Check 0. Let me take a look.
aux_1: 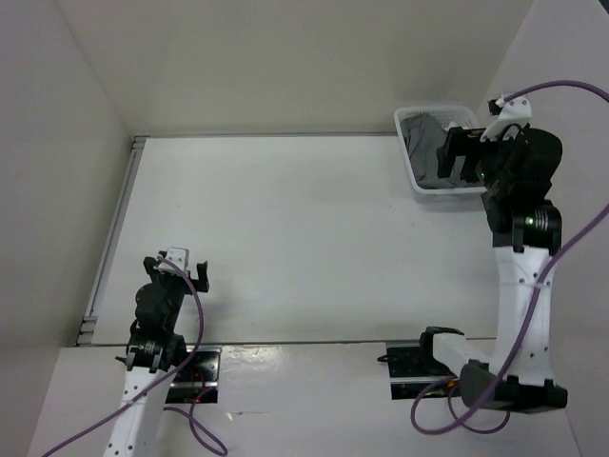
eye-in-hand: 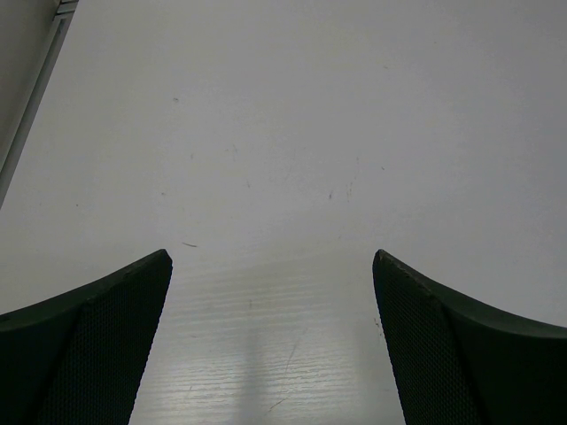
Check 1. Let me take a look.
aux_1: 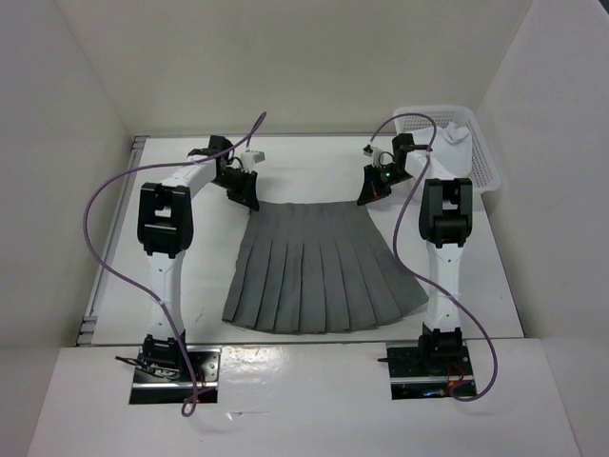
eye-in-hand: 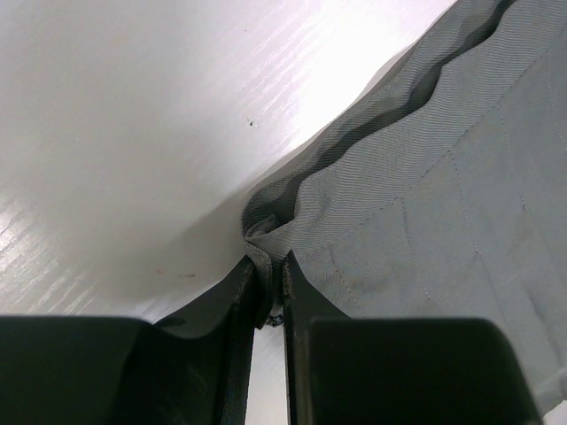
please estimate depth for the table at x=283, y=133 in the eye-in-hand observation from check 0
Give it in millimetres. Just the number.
308

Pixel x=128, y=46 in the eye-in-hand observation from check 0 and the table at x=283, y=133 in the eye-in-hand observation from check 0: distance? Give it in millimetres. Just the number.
240

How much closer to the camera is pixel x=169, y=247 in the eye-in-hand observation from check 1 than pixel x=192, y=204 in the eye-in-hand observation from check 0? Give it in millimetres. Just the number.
147

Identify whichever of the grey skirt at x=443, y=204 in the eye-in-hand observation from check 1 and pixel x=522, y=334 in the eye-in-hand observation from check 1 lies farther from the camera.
pixel x=522, y=334 in the eye-in-hand observation from check 1

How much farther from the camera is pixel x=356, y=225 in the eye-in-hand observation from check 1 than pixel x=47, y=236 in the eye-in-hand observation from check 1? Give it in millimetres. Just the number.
56

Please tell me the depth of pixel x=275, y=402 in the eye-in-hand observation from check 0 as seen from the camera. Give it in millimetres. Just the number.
203

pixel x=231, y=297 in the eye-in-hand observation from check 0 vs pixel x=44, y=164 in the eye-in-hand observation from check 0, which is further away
pixel x=44, y=164 in the eye-in-hand observation from check 0

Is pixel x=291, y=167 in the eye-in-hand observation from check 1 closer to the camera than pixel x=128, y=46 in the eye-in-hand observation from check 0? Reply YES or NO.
YES

